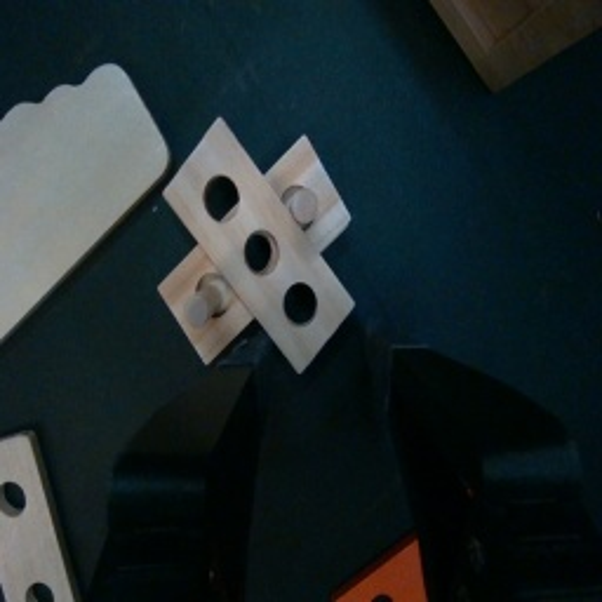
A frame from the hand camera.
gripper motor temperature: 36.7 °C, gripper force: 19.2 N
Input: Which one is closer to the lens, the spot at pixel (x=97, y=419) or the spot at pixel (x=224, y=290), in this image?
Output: spot at pixel (x=224, y=290)
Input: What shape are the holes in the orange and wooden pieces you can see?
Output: The holes are round.
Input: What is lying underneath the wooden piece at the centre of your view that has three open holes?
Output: another wooden piece with pegs
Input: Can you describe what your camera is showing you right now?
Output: Your dark gripper fingers are pointing at two crossed wooden pieces on a dark surface, with other wooden pieces and an orange piece around the edges.
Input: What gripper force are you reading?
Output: 19.2 N
